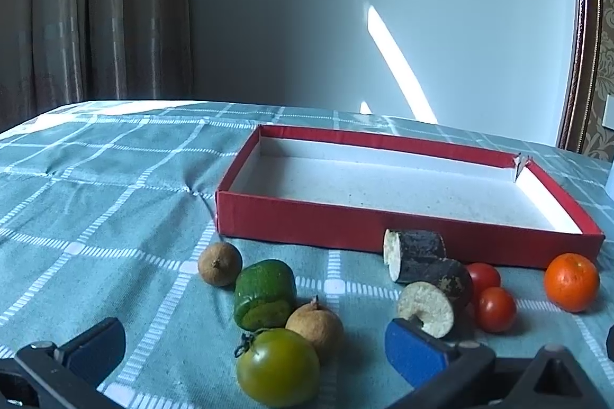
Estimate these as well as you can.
Tap the orange fruit at (x=572, y=278) on its left side, camera view. Does the orange fruit at (x=572, y=278) end up farther or closer, relative to the green chunk? Farther.
Suppose the robot spins its wrist half a turn around the camera's viewing axis. Would the green chunk then appear left or right of the orange fruit at (x=572, y=278)? Right.
